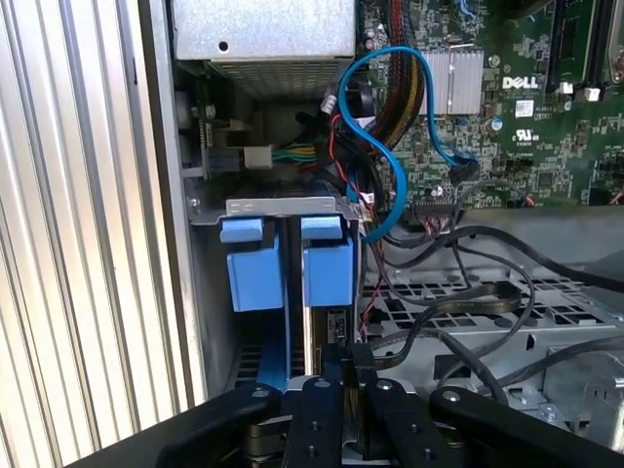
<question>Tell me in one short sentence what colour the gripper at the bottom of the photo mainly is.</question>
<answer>The gripper is mainly black.</answer>
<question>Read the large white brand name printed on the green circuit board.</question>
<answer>DELL</answer>
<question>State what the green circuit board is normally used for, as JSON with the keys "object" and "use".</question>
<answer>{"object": "green circuit board", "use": "connecting a computer's components so they can work together"}</answer>
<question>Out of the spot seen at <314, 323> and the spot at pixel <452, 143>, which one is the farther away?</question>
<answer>The spot at pixel <452, 143>.</answer>
